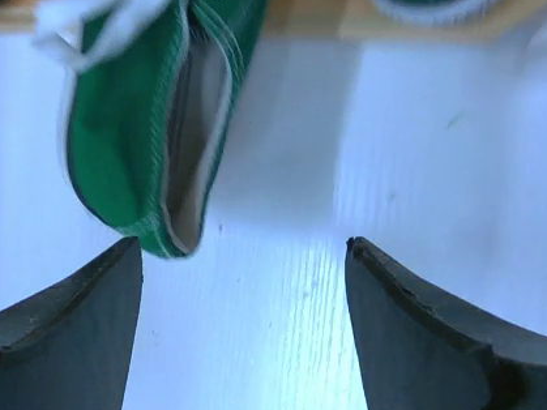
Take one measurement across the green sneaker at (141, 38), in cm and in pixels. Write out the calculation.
Physical size ≈ 7.2 cm
Opposite edges: (37, 8), (245, 68)
Apparent size = √((245 - 37)² + (68 - 8)²) = 216 px
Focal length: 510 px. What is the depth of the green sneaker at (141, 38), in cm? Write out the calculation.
Distance = focal length × physical size / apparent size = 510 × 7.2 / 216 = 17.0 cm
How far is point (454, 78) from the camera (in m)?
0.207
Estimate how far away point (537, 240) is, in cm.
19.1
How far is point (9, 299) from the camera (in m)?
0.318
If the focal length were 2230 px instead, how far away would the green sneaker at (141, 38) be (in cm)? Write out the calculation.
Distance = focal length × physical size / apparent size = 2230 × 7.2 / 216 = 74.3 cm
